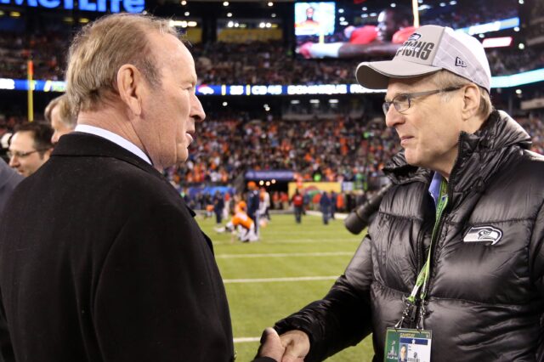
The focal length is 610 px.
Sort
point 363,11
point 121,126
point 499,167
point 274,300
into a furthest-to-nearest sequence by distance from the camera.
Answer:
point 363,11, point 274,300, point 499,167, point 121,126

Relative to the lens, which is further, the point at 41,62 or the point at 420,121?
the point at 41,62

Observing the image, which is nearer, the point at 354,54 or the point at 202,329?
the point at 202,329

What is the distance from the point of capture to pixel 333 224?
2511 cm

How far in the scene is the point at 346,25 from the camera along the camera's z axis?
48.8m

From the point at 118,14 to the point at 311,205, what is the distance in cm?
3587

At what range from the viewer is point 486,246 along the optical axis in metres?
2.07

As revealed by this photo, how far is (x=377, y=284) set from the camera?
8.06 ft

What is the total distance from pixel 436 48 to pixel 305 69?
1943 inches

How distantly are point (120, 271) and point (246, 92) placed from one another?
45477 millimetres

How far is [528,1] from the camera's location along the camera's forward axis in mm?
48094

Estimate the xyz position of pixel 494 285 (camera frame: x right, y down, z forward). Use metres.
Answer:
(0.74, 0.35, 2.03)

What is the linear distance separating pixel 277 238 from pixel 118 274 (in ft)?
57.8

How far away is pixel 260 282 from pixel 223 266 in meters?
2.17

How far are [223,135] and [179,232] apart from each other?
149 ft

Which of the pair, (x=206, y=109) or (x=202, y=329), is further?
(x=206, y=109)

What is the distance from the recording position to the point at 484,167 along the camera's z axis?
7.16ft

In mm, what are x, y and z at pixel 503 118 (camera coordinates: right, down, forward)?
(869, -234, 2270)

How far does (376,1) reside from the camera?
48.8 meters

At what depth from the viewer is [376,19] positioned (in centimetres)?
4847

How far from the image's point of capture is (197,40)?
2085 inches

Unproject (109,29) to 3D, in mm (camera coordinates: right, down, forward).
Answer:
(-449, -419, 1671)

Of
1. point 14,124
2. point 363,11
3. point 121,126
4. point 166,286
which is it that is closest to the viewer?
point 166,286
